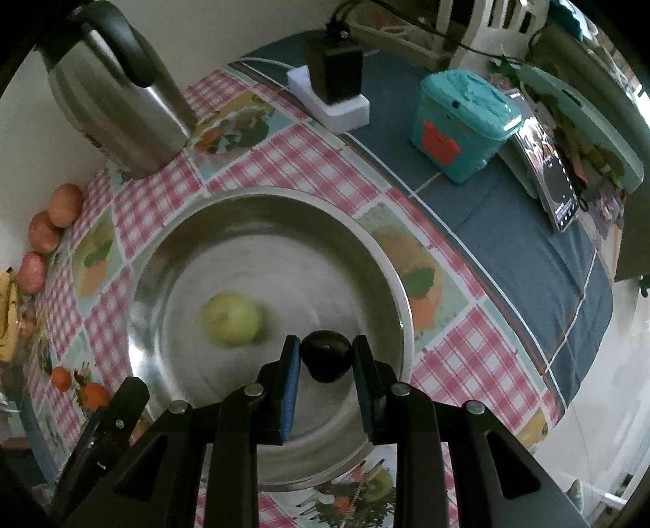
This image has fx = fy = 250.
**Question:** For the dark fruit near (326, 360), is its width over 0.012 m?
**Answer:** Yes.

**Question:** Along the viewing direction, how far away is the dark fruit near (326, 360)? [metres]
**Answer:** 0.115 m.

